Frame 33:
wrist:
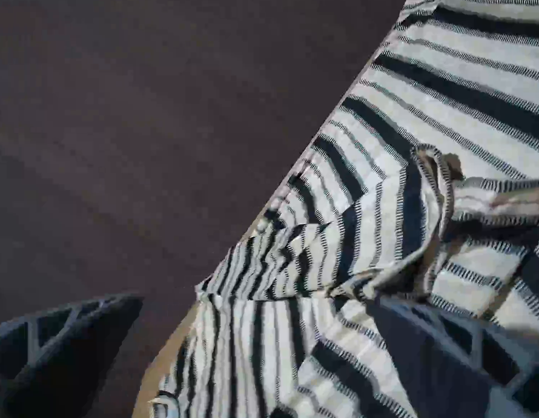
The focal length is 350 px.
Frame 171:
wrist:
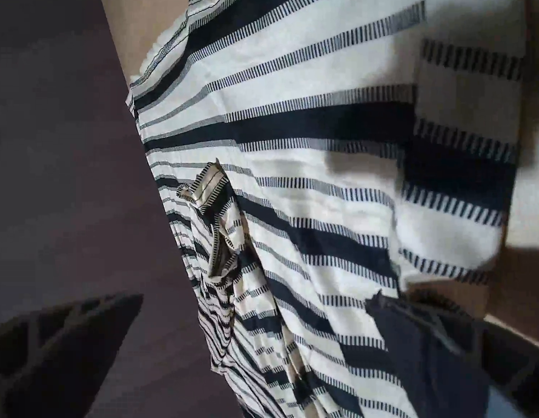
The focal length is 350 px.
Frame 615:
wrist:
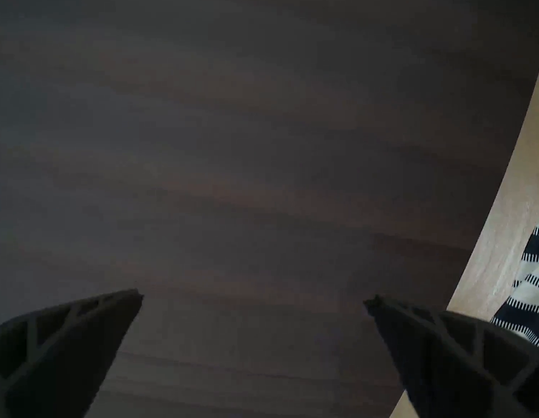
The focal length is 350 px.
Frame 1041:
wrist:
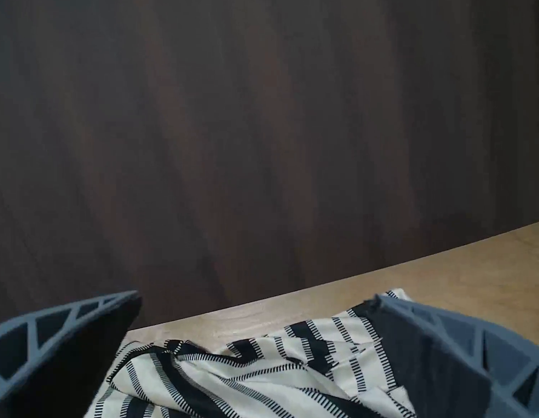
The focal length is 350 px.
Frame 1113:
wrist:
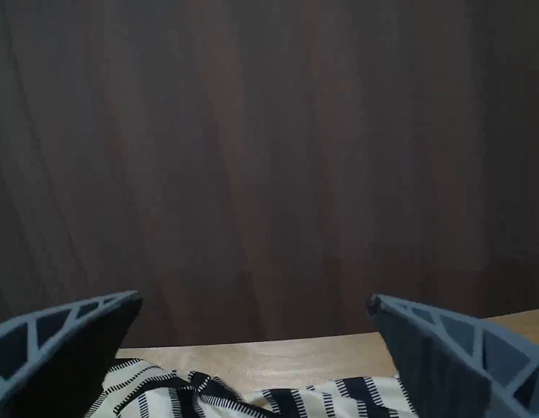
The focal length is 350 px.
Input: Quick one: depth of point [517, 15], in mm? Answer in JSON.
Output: {"estimate_mm": 590}
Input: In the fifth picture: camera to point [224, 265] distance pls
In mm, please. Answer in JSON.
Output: {"estimate_mm": 864}
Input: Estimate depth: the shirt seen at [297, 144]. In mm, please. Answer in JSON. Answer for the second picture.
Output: {"estimate_mm": 160}
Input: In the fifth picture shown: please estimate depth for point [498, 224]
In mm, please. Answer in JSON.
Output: {"estimate_mm": 732}
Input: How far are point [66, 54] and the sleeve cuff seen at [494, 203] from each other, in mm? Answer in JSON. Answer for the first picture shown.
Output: {"estimate_mm": 1092}
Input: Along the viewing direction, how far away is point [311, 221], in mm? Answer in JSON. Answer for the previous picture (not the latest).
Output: {"estimate_mm": 872}
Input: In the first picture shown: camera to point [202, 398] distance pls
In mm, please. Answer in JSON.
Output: {"estimate_mm": 397}
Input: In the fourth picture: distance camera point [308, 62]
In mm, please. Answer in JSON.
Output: {"estimate_mm": 724}
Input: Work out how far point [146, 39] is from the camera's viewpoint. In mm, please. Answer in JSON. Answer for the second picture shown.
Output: {"estimate_mm": 335}
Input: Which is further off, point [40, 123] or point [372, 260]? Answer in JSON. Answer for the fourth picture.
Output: {"estimate": "point [372, 260]"}
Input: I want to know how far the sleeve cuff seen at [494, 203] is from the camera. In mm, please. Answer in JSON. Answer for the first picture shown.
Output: {"estimate_mm": 148}
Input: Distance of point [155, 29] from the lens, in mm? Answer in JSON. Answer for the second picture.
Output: {"estimate_mm": 296}
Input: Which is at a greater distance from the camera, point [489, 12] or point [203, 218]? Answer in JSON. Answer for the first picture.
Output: {"estimate": "point [203, 218]"}
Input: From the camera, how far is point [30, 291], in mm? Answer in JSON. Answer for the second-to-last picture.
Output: {"estimate_mm": 927}
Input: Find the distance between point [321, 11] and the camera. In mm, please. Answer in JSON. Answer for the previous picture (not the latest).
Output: {"estimate_mm": 686}
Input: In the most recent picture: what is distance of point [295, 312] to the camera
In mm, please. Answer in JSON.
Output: {"estimate_mm": 883}
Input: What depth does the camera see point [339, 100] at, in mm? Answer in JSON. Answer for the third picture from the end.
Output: {"estimate_mm": 590}
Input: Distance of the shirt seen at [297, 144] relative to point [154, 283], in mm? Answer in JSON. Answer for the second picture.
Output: {"estimate_mm": 1102}
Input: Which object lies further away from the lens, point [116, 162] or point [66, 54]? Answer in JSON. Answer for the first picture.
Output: {"estimate": "point [116, 162]"}
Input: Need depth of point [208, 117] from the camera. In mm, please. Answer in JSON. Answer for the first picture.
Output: {"estimate_mm": 992}
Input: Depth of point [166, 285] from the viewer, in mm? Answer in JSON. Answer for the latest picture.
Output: {"estimate_mm": 909}
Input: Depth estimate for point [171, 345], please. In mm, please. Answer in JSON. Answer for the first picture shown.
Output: {"estimate_mm": 710}
